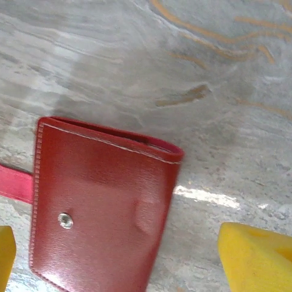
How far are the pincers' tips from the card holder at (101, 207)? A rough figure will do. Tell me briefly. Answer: approx 3 cm
